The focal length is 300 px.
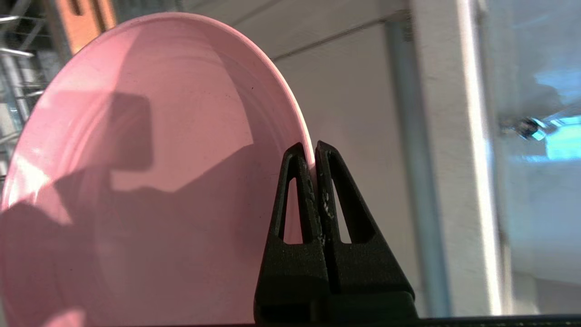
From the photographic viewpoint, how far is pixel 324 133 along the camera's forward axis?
0.355 metres

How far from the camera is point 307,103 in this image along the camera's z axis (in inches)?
14.15

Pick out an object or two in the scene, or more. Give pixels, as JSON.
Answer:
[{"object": "pink plate", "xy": [136, 181]}]
